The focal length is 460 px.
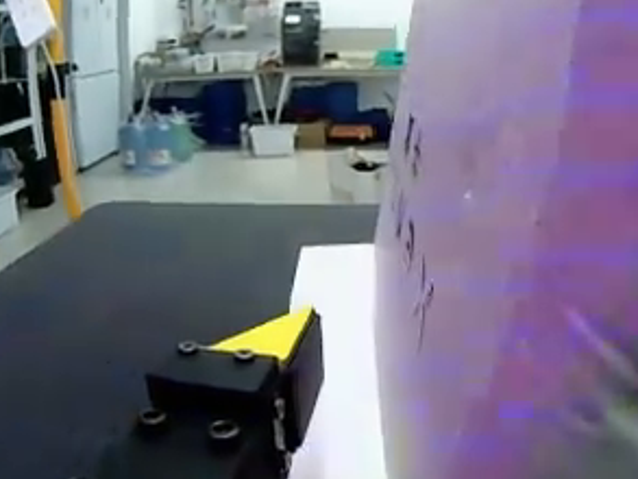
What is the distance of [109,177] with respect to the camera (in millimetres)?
3564

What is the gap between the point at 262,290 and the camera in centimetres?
49.5

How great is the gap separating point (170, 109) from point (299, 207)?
13.692ft

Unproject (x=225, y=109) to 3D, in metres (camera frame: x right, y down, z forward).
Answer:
(-0.935, -1.221, 4.295)

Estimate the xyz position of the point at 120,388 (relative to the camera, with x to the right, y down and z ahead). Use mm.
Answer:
(-167, 130, 347)

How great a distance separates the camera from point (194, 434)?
0.269ft

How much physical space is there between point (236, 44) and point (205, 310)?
14.907ft

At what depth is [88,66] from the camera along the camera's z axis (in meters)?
3.611

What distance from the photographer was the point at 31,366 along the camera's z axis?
1.175 feet

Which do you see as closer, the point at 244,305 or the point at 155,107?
the point at 244,305

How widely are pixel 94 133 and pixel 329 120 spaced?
2280 mm

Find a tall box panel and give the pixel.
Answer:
(612, 247)

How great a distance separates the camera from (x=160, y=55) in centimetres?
427.9

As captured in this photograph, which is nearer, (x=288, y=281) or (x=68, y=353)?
(x=68, y=353)

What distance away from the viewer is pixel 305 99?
4.297 meters

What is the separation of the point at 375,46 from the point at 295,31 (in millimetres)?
836

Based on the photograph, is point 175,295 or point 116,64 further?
point 116,64

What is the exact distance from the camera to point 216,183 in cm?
334.6
